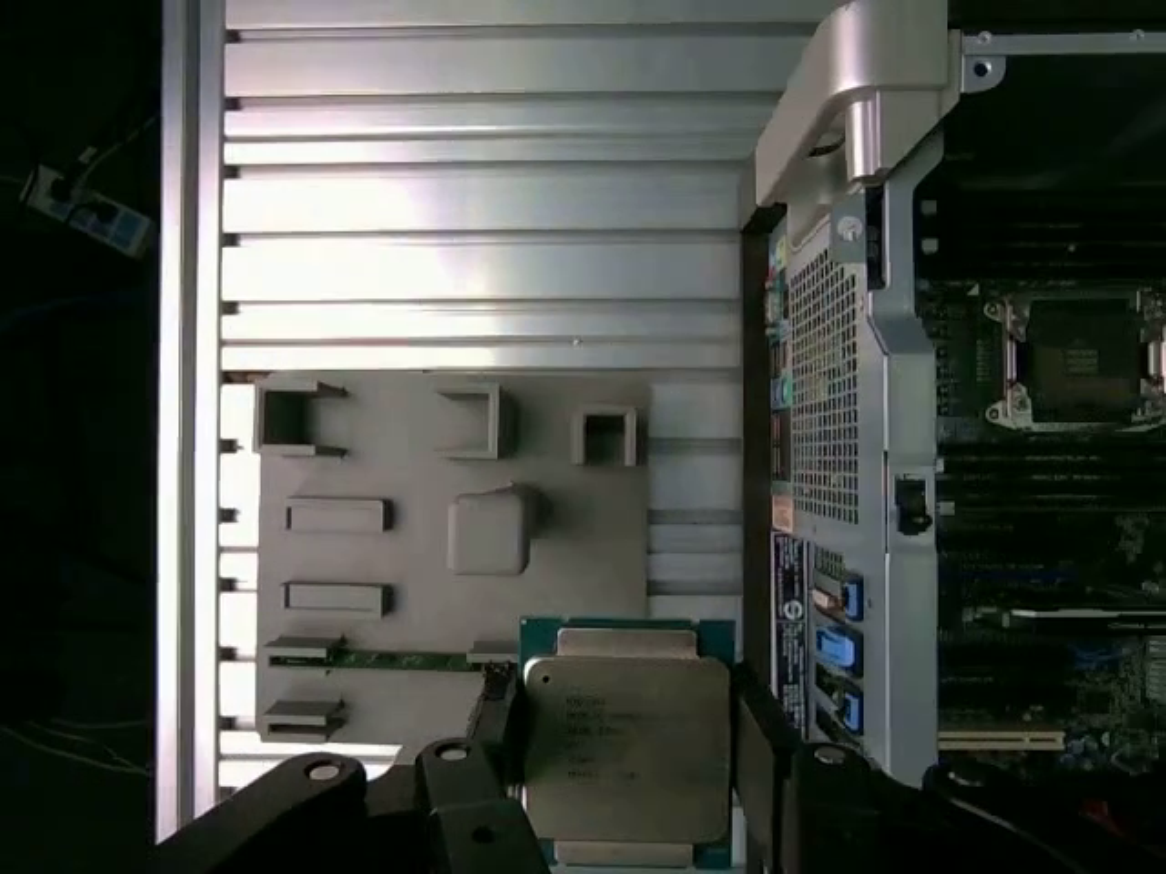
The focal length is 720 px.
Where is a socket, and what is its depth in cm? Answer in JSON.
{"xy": [128, 232], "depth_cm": 124.3}
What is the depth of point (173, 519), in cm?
41.2
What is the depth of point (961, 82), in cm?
23.9
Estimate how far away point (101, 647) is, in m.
1.25
